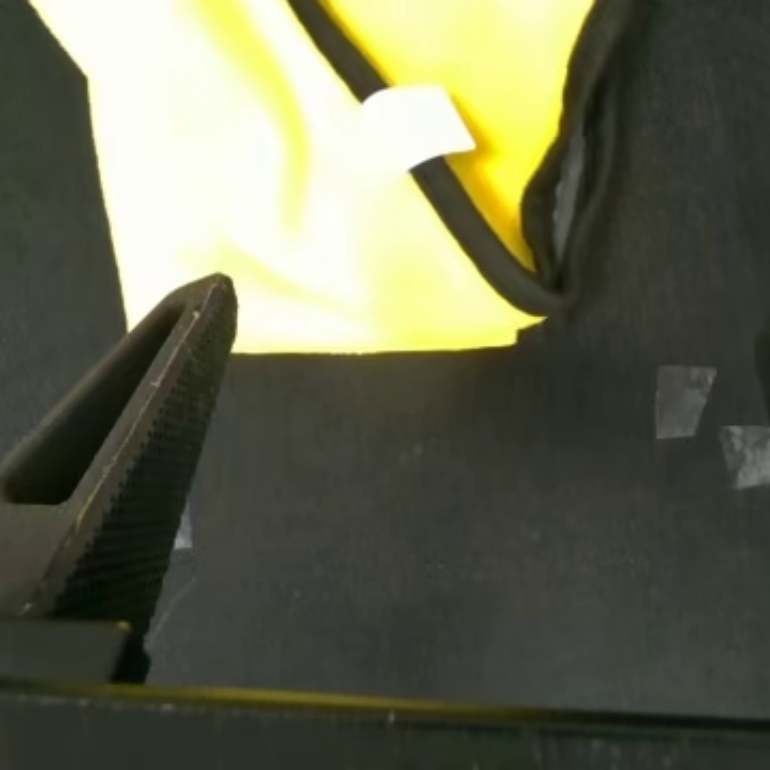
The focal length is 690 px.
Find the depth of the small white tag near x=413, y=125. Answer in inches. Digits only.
7.4
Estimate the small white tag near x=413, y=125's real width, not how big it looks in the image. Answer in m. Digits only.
0.026
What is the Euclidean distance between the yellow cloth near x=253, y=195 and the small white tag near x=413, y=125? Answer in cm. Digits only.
4.8
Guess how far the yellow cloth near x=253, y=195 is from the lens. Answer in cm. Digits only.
18.9
